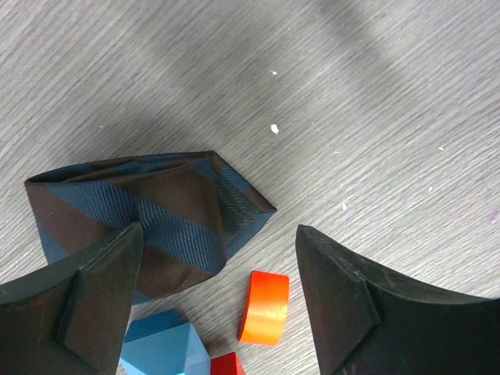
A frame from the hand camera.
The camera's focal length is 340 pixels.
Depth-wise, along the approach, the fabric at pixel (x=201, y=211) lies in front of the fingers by 1.4 centimeters.
